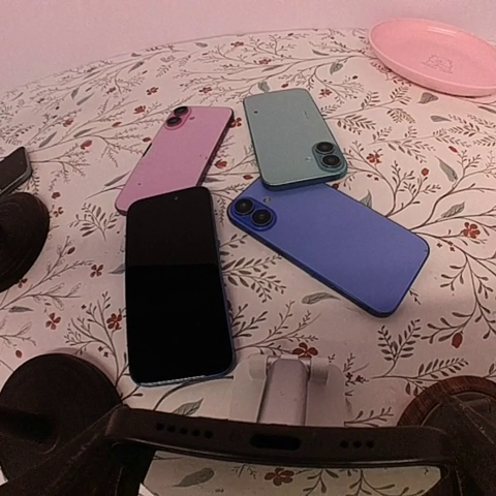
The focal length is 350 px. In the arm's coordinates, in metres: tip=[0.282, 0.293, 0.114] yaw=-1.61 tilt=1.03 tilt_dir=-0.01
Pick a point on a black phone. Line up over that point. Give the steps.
Black phone: pixel (179, 322)
Where the gripper would land: (286, 426)
Error right in the picture ≈ -0.073 m
Error up in the picture ≈ 0.071 m
Picture right, in the arm's axes = (cos(yaw), sin(yaw)) = (cos(-1.61), sin(-1.61)) = (-0.039, -0.999)
Picture up, in the arm's axes = (-sin(yaw), cos(yaw)) = (0.999, -0.039)
Move = error right × picture right + error up × picture up = -0.073 × (-0.039, -0.999) + 0.071 × (0.999, -0.039) = (0.074, 0.070) m
Target = tip + move = (0.282, 0.293) + (0.074, 0.070) = (0.356, 0.363) m
Length of the move = √(0.074² + 0.070²) = 0.102 m
Already lined up (within 0.02 m)? 0.102 ≥ 0.02, so no
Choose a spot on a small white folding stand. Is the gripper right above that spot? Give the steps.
Small white folding stand: pixel (288, 390)
Where the gripper would land: (286, 426)
Error right in the picture ≈ -0.002 m
Error up in the picture ≈ 0.023 m
Picture right, in the arm's axes = (cos(yaw), sin(yaw)) = (cos(-1.61), sin(-1.61)) = (-0.039, -0.999)
Picture up, in the arm's axes = (-sin(yaw), cos(yaw)) = (0.999, -0.039)
Move = error right × picture right + error up × picture up = -0.002 × (-0.039, -0.999) + 0.023 × (0.999, -0.039) = (0.023, 0.001) m
Target = tip + move = (0.282, 0.293) + (0.023, 0.001) = (0.305, 0.294) m
Length of the move = √(0.023² + 0.001²) = 0.023 m
Lined up (within 0.02 m)? 0.023 ≥ 0.02, so no
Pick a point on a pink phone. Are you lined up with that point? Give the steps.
Pink phone: pixel (176, 159)
Where the gripper would land: (286, 426)
Error right in the picture ≈ -0.100 m
Error up in the picture ≈ 0.225 m
Picture right, in the arm's axes = (cos(yaw), sin(yaw)) = (cos(-1.61), sin(-1.61)) = (-0.039, -0.999)
Picture up, in the arm's axes = (-sin(yaw), cos(yaw)) = (0.999, -0.039)
Move = error right × picture right + error up × picture up = -0.100 × (-0.039, -0.999) + 0.225 × (0.999, -0.039) = (0.229, 0.091) m
Target = tip + move = (0.282, 0.293) + (0.229, 0.091) = (0.511, 0.384) m
Length of the move = √(0.229² + 0.091²) = 0.246 m
Lined up (within 0.02 m)? 0.246 ≥ 0.02, so no
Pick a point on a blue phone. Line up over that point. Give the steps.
Blue phone: pixel (355, 250)
Where the gripper would land: (286, 426)
Error right in the picture ≈ 0.045 m
Error up in the picture ≈ 0.123 m
Picture right, in the arm's axes = (cos(yaw), sin(yaw)) = (cos(-1.61), sin(-1.61)) = (-0.039, -0.999)
Picture up, in the arm's axes = (-sin(yaw), cos(yaw)) = (0.999, -0.039)
Move = error right × picture right + error up × picture up = 0.045 × (-0.039, -0.999) + 0.123 × (0.999, -0.039) = (0.121, -0.050) m
Target = tip + move = (0.282, 0.293) + (0.121, -0.050) = (0.403, 0.243) m
Length of the move = √(0.121² + (-0.050)²) = 0.131 m
Already lined up (within 0.02 m)? 0.131 ≥ 0.02, so no
